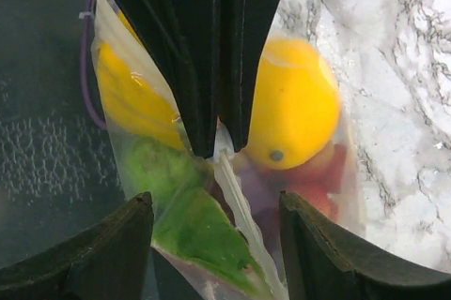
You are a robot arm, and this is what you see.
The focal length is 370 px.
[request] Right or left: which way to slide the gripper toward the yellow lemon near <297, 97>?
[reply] right
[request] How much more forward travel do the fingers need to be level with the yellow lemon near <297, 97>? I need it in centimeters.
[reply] 5.6 centimeters
